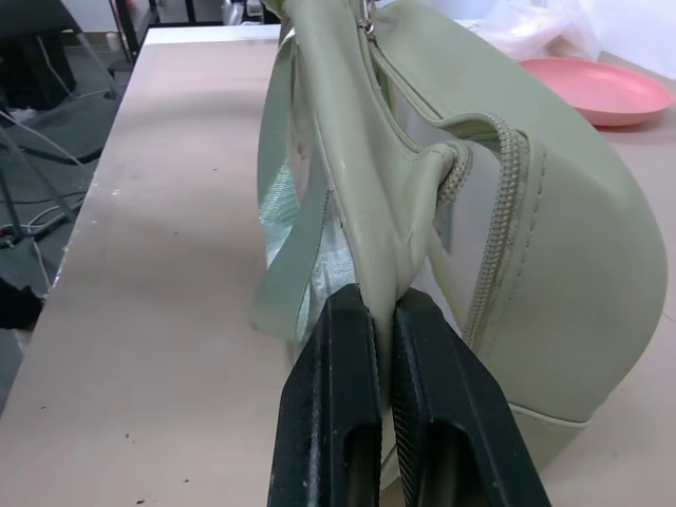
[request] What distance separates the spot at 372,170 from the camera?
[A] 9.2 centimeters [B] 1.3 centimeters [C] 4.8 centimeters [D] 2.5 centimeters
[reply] A
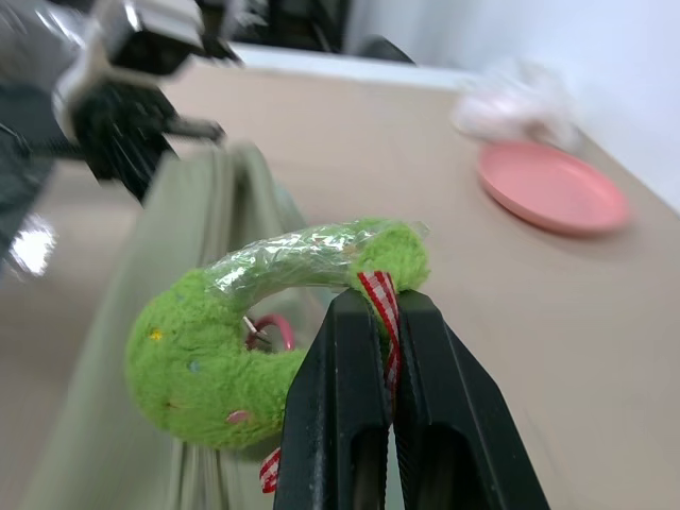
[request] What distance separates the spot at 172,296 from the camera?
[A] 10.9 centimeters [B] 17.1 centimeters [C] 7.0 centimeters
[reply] A
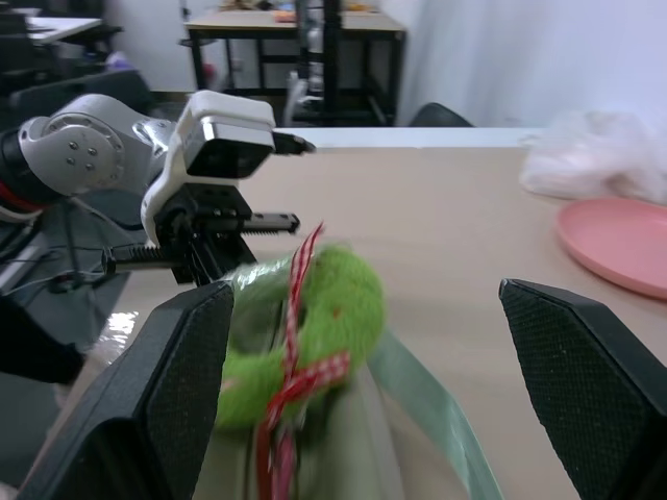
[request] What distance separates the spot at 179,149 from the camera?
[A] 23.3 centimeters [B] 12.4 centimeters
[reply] A
